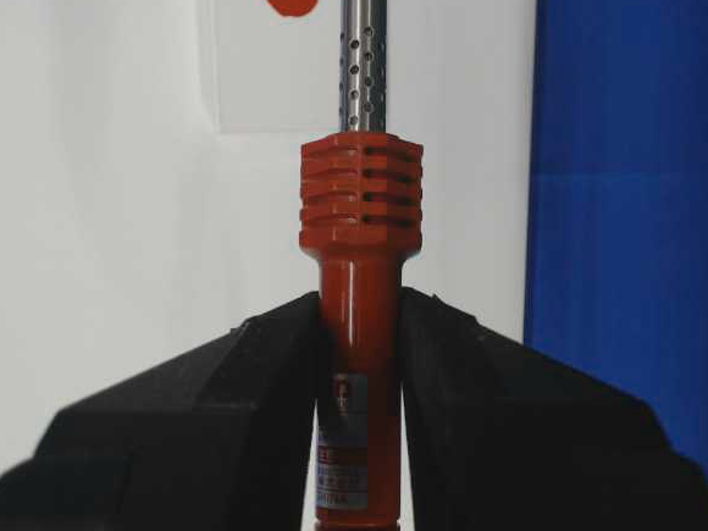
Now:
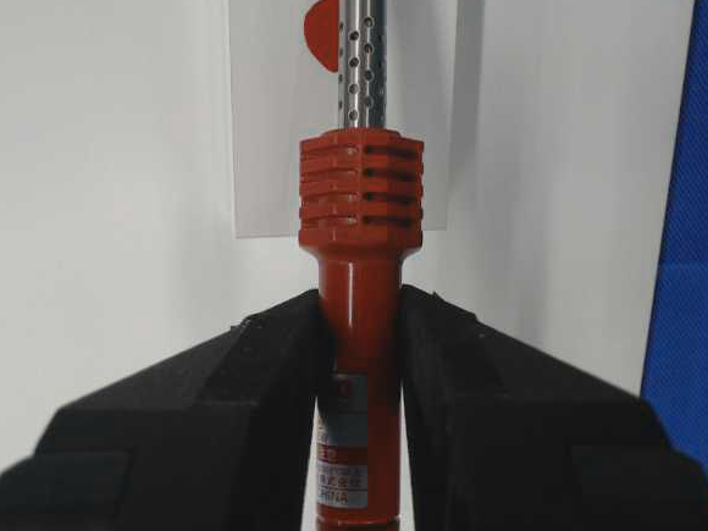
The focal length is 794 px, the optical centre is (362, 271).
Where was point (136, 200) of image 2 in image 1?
[147, 113]
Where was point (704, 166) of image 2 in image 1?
[561, 99]
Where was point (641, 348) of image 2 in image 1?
[523, 234]
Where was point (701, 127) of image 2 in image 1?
[556, 70]
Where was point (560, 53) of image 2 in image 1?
[446, 11]
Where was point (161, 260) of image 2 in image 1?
[165, 158]
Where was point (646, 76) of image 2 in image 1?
[509, 29]
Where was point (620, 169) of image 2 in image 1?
[496, 96]
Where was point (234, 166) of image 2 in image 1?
[218, 83]
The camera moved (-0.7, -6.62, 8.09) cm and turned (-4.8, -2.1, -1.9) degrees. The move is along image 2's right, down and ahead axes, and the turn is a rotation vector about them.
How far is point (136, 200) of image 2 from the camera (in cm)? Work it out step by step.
Match in image 1: (147, 113)
Lens distortion: small
Corrected for the turn = (147, 113) rotated by (4.8, 2.1, 1.9) degrees = (180, 38)
Disparity in y = 38 − 200 = -162 px
Pixels from centre = 38 − 271 = -233 px
Depth = (focal length × move down − pixels from centre × move ahead) ÷ disparity = (794 × (-6.62) − (-233) × 8.09) ÷ (-162) = (-5256.28 − (-1884.97)) ÷ (-162) = -3371.31 ÷ (-162) = 20.8 cm
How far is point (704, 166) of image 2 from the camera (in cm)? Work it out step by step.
Match in image 1: (561, 99)
Lens distortion: small
Corrected for the turn = (561, 99) rotated by (4.8, 2.1, 1.9) degrees = (604, 33)
Disparity in y = 33 − 166 = -133 px
Pixels from centre = 33 − 271 = -238 px
Depth = (focal length × move down − pixels from centre × move ahead) ÷ disparity = (794 × (-6.62) − (-238) × 8.09) ÷ (-133) = (-5256.28 − (-1925.42)) ÷ (-133) = -3330.86 ÷ (-133) = 25.0 cm
